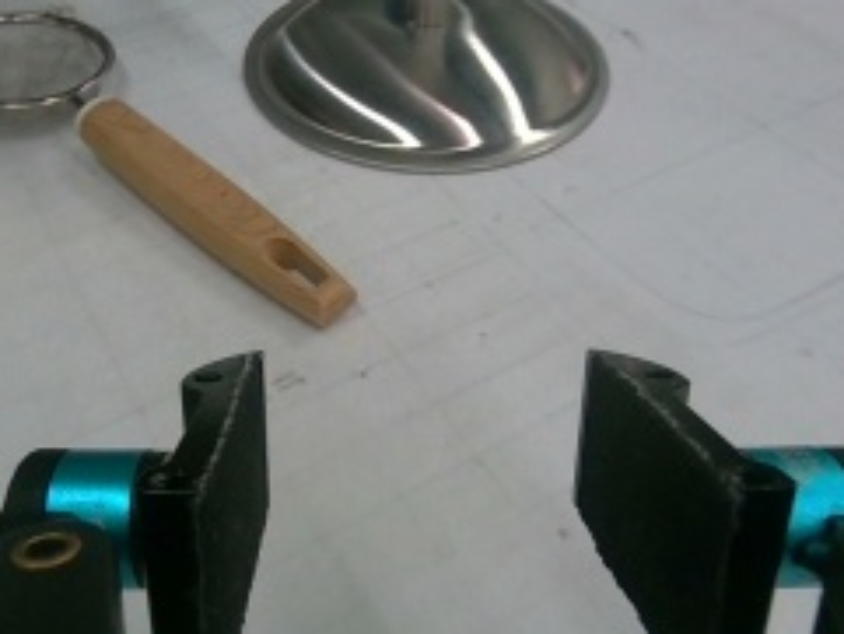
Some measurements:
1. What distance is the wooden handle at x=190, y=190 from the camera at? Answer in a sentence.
The wooden handle at x=190, y=190 is at a depth of 24.1 cm.
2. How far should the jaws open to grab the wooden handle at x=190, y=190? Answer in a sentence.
A grasp on the wooden handle at x=190, y=190 requires a jaw opening of about 2.0 cm.
